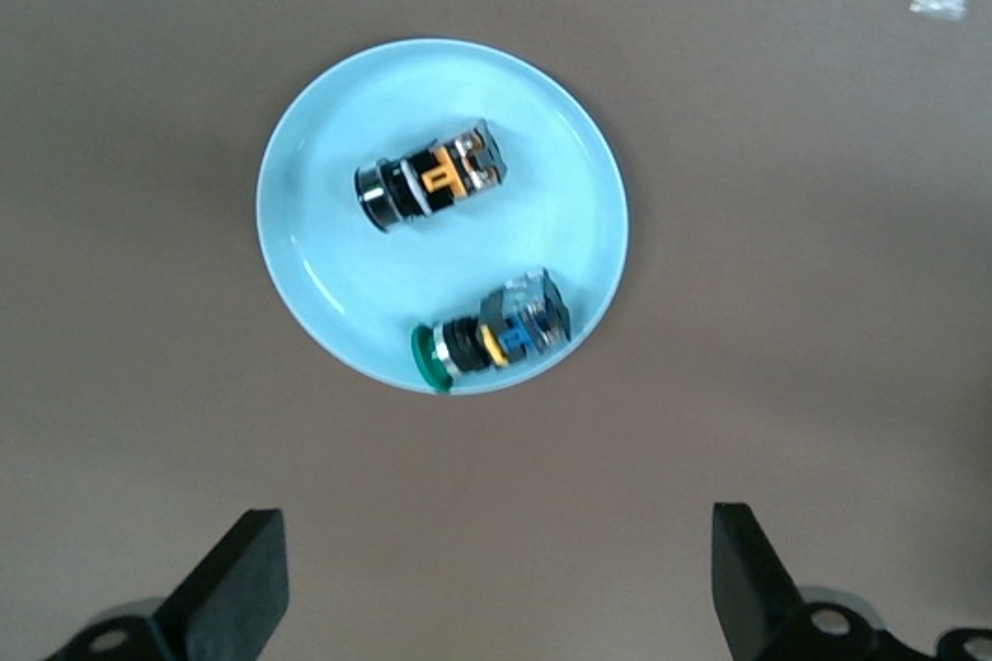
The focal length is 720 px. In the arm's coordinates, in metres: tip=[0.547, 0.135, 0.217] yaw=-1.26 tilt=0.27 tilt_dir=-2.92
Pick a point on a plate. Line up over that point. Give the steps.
Plate: pixel (360, 285)
Spot straight below the gripper: (538, 214)
Gap right in the picture ≈ -0.099 m
Gap up in the picture ≈ -0.039 m
Picture right, in the arm's axes = (cos(yaw), sin(yaw)) = (cos(-1.26), sin(-1.26)) = (0.306, -0.952)
Picture up, in the arm's axes = (-sin(yaw), cos(yaw)) = (0.952, 0.306)
Move = gap right * picture right + gap up * picture up = -0.099 * (0.306, -0.952) + (-0.039) * (0.952, 0.306) = (-0.067, 0.082) m
Target = tip + move = (0.547, 0.135) + (-0.067, 0.082) = (0.480, 0.217) m
Length of the move = sqrt((-0.067)^2 + 0.082^2) = 0.106 m
Lined up before moving (within 0.02 m)? 0.106 >= 0.02, so no
